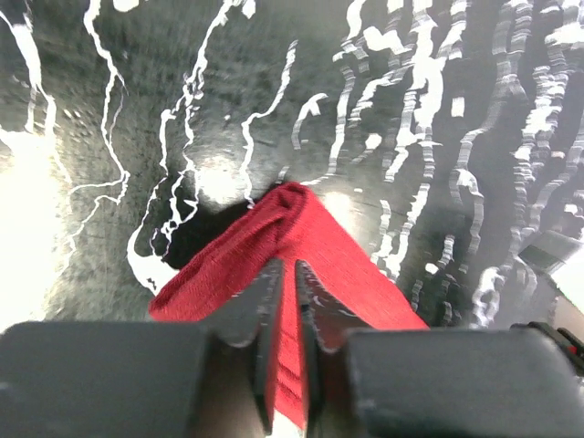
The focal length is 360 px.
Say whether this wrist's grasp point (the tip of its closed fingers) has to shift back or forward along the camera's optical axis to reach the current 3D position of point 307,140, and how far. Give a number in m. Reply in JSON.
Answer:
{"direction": "forward", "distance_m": 0.019}

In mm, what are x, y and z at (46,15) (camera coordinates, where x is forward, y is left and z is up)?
(120, 84, 70)

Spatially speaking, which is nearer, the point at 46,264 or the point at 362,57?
the point at 46,264

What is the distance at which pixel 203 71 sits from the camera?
0.470 ft

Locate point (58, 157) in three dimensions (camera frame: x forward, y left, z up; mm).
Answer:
(130, 87, 24)

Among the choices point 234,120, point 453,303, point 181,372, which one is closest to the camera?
point 181,372

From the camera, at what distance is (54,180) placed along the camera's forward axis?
13.1 centimetres

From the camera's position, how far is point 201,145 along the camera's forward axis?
0.149 meters

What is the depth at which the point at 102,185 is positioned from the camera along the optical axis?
0.138m

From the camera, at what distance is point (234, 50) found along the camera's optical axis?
0.480ft

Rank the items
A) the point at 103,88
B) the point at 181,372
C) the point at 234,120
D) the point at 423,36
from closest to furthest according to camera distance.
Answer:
1. the point at 181,372
2. the point at 103,88
3. the point at 234,120
4. the point at 423,36

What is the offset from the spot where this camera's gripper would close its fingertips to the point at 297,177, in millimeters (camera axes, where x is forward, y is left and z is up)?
(21, -4, 41)

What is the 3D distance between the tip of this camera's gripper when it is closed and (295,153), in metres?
0.054

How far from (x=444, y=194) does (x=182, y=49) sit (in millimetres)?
159

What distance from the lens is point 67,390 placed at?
0.098 ft

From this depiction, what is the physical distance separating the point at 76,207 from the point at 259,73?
3.61 inches

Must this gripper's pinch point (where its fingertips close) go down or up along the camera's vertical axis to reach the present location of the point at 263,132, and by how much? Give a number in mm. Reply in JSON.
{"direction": "up", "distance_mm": 59}

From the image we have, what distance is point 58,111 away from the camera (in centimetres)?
12.7

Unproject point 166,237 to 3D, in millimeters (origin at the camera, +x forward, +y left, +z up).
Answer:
(152, 54, -7)

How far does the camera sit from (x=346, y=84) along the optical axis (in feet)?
0.556

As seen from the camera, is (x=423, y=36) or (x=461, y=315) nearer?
(x=423, y=36)

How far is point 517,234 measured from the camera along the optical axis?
0.803 ft

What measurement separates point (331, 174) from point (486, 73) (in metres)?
0.114

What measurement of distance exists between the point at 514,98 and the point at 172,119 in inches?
7.90

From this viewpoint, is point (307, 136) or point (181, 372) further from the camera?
point (307, 136)

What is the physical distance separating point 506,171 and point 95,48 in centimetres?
23.3

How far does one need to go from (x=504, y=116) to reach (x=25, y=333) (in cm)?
25.0
